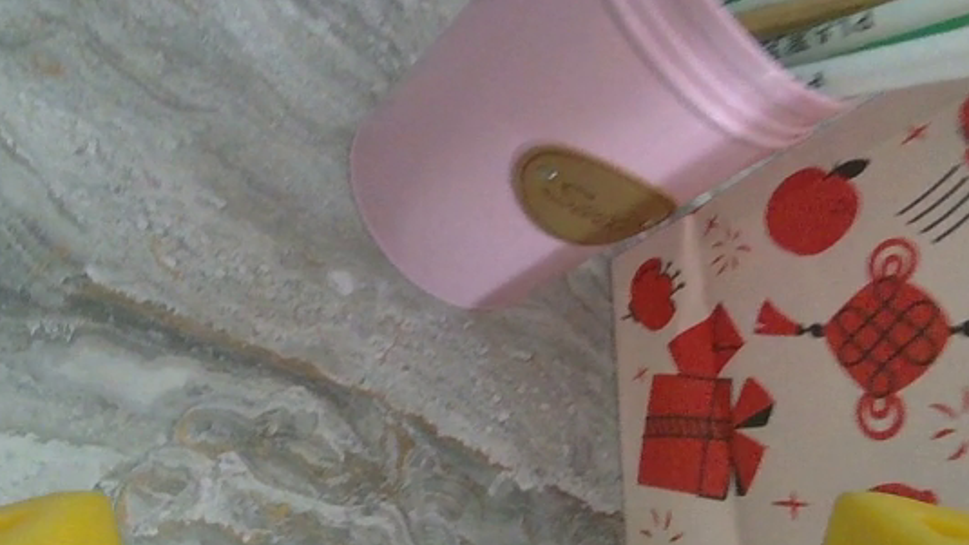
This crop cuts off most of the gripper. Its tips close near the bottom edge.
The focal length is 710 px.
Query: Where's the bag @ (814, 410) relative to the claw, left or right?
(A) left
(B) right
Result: (B)
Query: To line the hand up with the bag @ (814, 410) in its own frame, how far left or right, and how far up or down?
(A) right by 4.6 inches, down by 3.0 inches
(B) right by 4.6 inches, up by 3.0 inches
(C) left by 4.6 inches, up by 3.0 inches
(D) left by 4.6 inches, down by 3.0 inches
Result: (A)
